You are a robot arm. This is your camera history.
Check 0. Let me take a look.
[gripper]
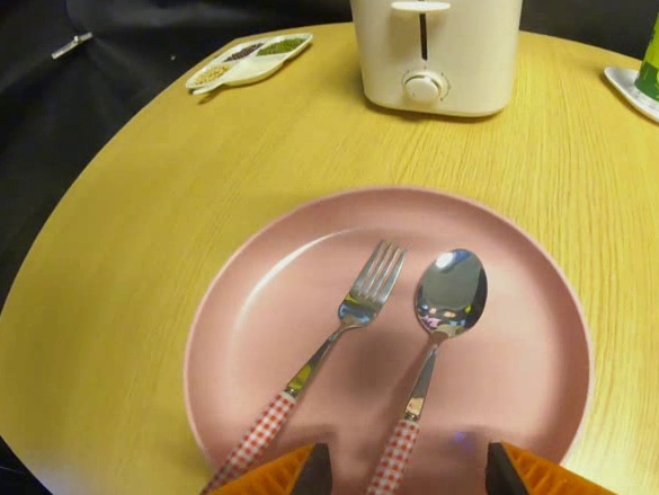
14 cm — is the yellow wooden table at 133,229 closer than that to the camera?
No

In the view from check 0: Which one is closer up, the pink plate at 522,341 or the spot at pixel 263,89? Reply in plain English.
Between the pink plate at 522,341 and the spot at pixel 263,89, the one more in the foreground is the pink plate at 522,341.

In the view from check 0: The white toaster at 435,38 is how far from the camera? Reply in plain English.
The camera's distance to the white toaster at 435,38 comes out to 21.1 cm.

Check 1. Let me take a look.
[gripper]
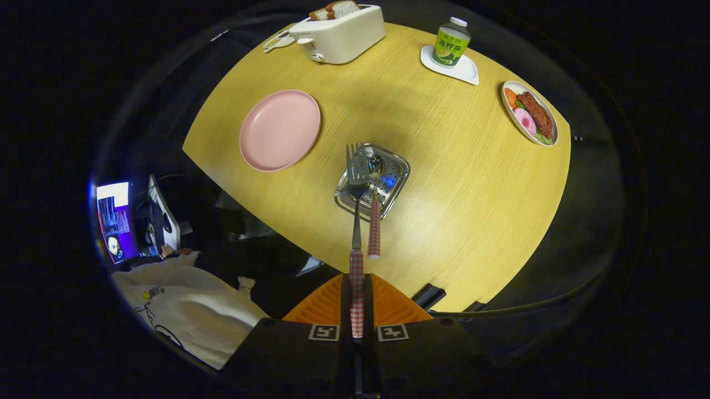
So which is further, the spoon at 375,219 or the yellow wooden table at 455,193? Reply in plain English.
Given the spoon at 375,219 and the yellow wooden table at 455,193, the farther one from the lens is the yellow wooden table.

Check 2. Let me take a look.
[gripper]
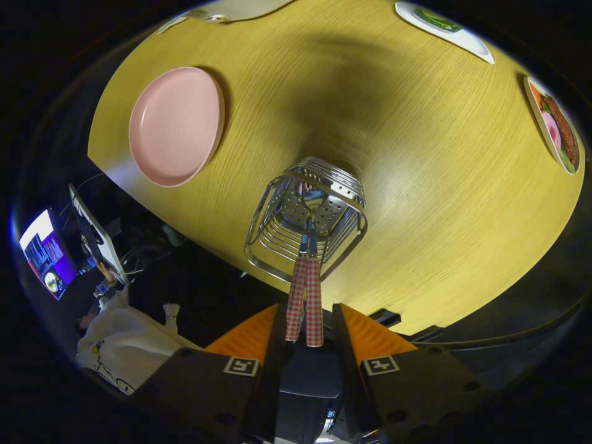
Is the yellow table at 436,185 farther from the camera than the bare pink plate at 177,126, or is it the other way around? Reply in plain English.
Between the yellow table at 436,185 and the bare pink plate at 177,126, the one lying at greater depth is the bare pink plate.

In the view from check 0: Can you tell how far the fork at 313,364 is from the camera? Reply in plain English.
The fork at 313,364 is at a depth of 17.2 cm.

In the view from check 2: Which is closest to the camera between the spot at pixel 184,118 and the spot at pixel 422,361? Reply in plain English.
In the depth comparison of the spot at pixel 184,118 and the spot at pixel 422,361, the closer one is the spot at pixel 422,361.

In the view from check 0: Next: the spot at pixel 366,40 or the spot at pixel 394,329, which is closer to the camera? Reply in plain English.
In the comparison between the spot at pixel 366,40 and the spot at pixel 394,329, the closer to the camera is the spot at pixel 394,329.

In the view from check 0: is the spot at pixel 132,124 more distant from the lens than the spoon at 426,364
Yes

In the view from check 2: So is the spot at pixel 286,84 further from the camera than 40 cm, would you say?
No

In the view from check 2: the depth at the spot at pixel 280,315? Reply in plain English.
As far as I can tell, the spot at pixel 280,315 is 11.4 cm from the camera.

